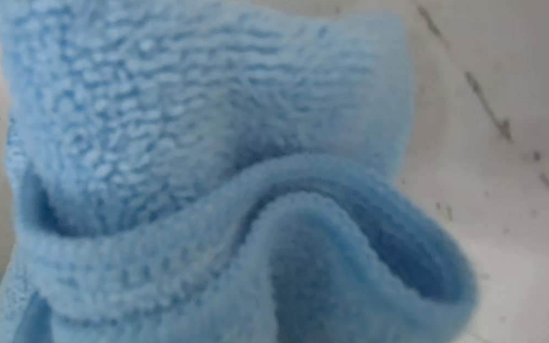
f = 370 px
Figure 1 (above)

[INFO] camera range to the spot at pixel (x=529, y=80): 109 millimetres
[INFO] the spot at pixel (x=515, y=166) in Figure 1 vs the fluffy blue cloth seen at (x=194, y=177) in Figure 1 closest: the fluffy blue cloth seen at (x=194, y=177) in Figure 1
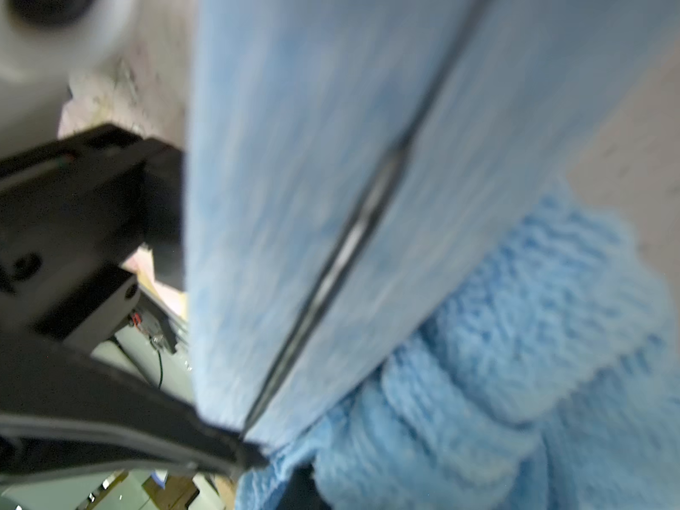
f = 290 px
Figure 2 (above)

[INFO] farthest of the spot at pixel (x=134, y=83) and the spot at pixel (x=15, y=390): the spot at pixel (x=134, y=83)
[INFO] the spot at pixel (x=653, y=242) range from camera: 60 millimetres
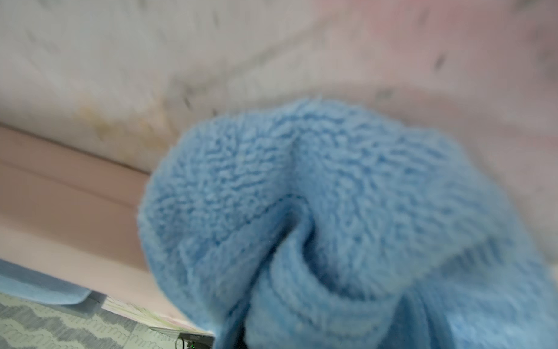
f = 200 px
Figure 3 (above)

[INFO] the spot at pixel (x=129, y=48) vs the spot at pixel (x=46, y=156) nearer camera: the spot at pixel (x=129, y=48)
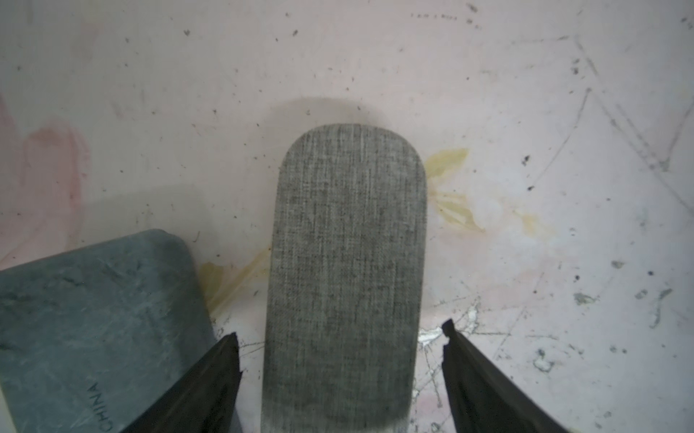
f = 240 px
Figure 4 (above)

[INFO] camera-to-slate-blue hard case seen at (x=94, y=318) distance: 92 millimetres
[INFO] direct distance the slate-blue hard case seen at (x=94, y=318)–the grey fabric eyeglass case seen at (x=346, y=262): 97 millimetres
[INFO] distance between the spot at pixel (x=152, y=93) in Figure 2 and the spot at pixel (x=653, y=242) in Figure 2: 186 millimetres
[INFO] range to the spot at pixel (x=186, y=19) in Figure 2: 102 millimetres
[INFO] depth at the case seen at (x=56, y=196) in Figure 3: 73 millimetres
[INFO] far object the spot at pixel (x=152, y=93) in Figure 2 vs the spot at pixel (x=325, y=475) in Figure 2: the spot at pixel (x=152, y=93) in Figure 2
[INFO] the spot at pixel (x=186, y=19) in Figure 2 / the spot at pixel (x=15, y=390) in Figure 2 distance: 114 millimetres
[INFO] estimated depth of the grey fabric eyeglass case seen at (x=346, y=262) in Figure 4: 90 millimetres
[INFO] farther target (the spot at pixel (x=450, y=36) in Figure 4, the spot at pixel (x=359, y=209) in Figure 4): the spot at pixel (x=450, y=36) in Figure 4
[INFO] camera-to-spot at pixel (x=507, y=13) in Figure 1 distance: 103 millimetres
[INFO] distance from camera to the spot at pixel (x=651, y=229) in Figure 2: 59 millimetres
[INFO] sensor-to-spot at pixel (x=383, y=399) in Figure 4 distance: 90 millimetres
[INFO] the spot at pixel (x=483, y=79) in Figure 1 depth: 110 millimetres
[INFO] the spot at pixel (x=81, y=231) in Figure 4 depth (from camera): 121 millimetres
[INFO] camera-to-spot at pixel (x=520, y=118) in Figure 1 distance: 113 millimetres
